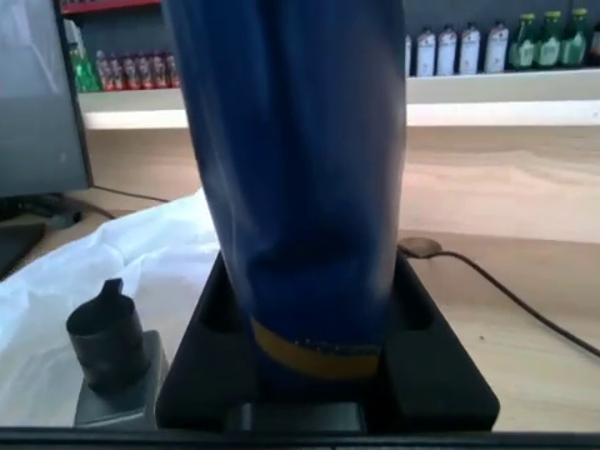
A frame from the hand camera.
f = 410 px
Prompt: How far away from the viewer does the pump bottle @ column 109, row 344 sit?
[A] 174 mm
[B] 118 mm
Response: A

Prompt: Using depth, how far is the spot at column 190, row 403 from the pump bottle @ column 109, row 344?
[A] 131 mm
[B] 203 mm
[C] 315 mm
Response: A

Prompt: Can you tell me whether the spot at column 126, row 355 or the spot at column 533, row 170 is closer to the camera?
[A] the spot at column 126, row 355
[B] the spot at column 533, row 170
Response: A

Prompt: How far does the spot at column 518, row 170 lie from the point of view of this shot?
[A] 3670 mm
[B] 1802 mm
[C] 884 mm
[D] 434 mm
Response: D

Prompt: Check: the spot at column 124, row 418 nearer than 390 mm to camera?
[A] Yes
[B] No
Response: A

